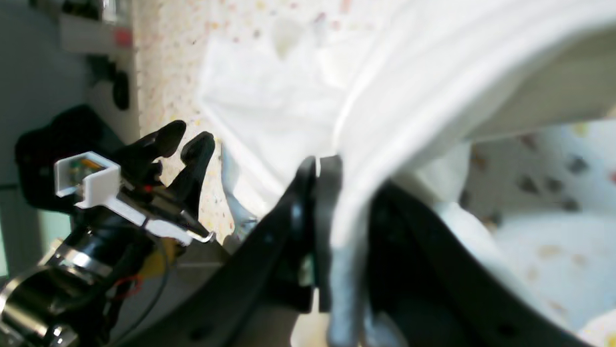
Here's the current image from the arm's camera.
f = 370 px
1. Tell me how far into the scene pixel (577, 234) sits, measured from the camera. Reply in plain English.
Approximately 0.146 m.
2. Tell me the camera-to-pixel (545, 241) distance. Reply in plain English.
Somewhere near 0.156 m.
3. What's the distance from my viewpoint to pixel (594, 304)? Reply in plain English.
Close to 0.140 m.
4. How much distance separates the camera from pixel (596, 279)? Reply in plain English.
About 0.140 m.
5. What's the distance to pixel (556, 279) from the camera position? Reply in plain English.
Close to 0.153 m.
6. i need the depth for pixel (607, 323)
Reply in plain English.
Somewhere near 0.137 m.
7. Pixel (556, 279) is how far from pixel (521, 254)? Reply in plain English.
0.018 m or so.
